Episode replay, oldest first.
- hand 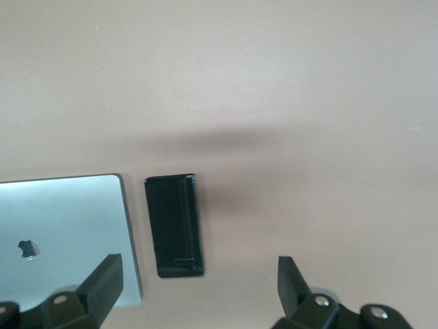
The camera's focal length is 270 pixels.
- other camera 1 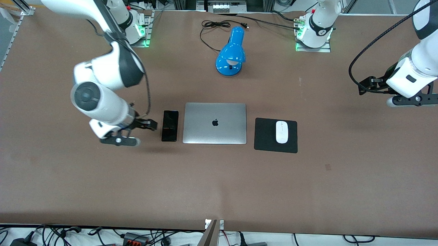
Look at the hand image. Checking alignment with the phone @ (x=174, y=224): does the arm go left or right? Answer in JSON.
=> {"value": "left"}
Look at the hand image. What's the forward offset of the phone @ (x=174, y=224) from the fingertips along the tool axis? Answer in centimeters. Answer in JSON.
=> {"value_cm": 21.4}
